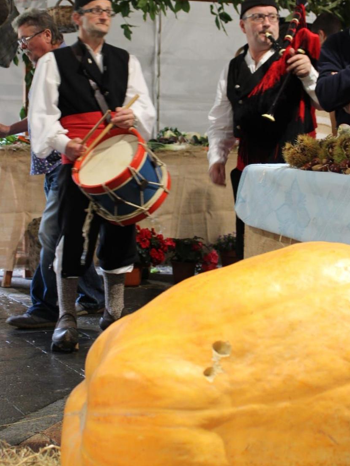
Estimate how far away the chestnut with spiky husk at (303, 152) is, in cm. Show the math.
Edges: (283, 153), (318, 152)
Physical size ~ 9.8 cm
Size in the image = sqrt((318 - 283)**2 + (153 - 152)**2) = 35 px
Focal length ~ 750 px
Distance from the camera = focal length * physical size / size in the image = 750 * 9.8 / 35 = 210.0 cm
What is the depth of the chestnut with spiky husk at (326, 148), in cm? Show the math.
Edges: (326, 136), (326, 162)
Physical size ~ 7.0 cm
Size in the image = 162 - 136 = 26 px
Distance from the camera = focal length * physical size / size in the image = 750 * 7.0 / 26 = 201.9 cm
